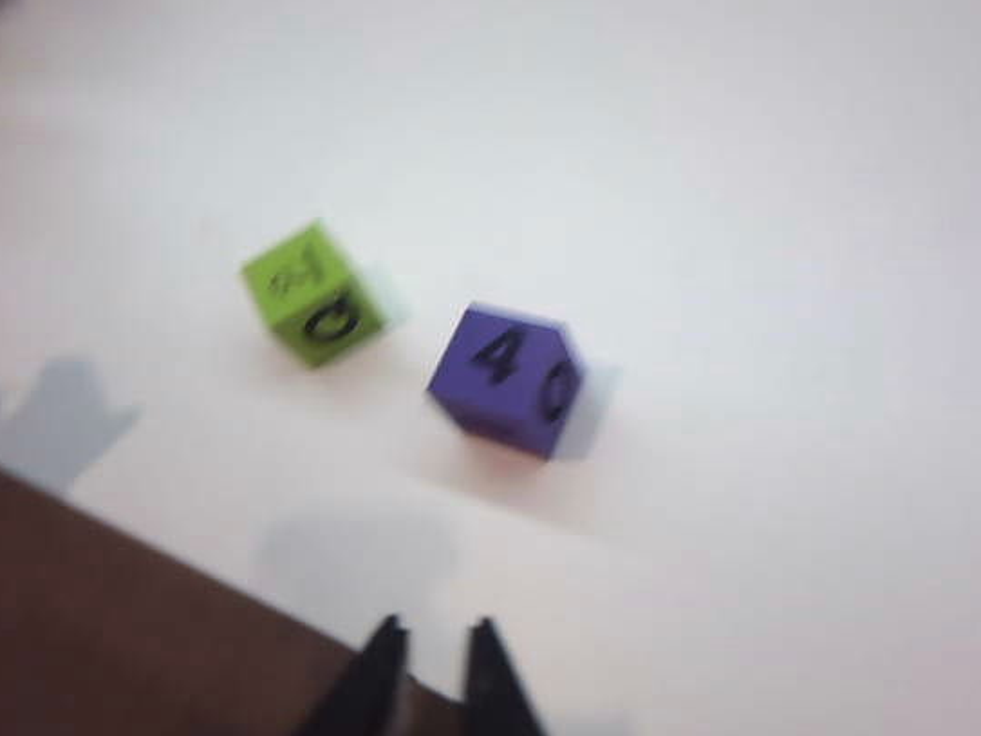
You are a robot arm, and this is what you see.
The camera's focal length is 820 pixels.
The green block at 309,295 sideways from the fingers: how far? [millimetres] Answer in JSON. Count right as positive. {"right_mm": -104}
Is the purple block at 504,378 less than 100 mm away from the gripper tips or not? Answer in JSON. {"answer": false}
Along the gripper's forward direction, how far do the fingertips have left to the green block at 309,295? [millimetres] Answer in JSON. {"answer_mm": 303}
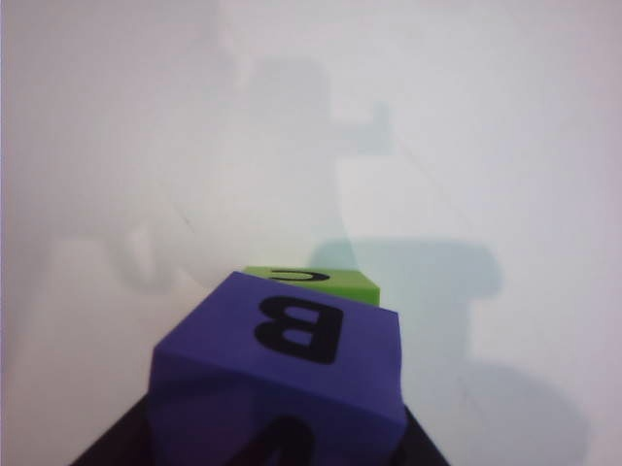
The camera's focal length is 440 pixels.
The purple block at 279,373 sideways from the fingers: how far? [millimetres] Answer in JSON. Positive means right. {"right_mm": 2}
Is the green block at 346,283 less than 32 mm away from the gripper tips or not? Answer in JSON. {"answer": false}
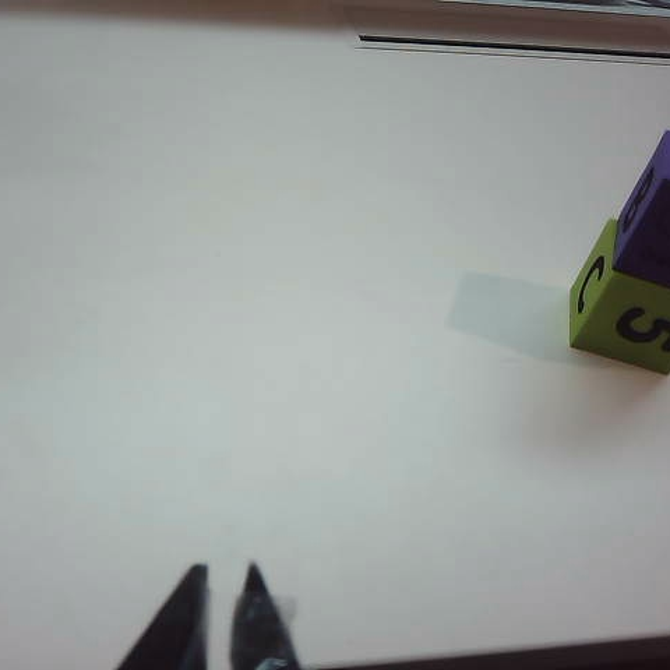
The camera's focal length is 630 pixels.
The purple block at 669,244 sideways from the fingers: how far? [millimetres] Answer in JSON. Count right as positive. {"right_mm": 176}
Is the green block at 631,320 less than 500 mm away from the gripper tips or not? Answer in JSON. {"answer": true}
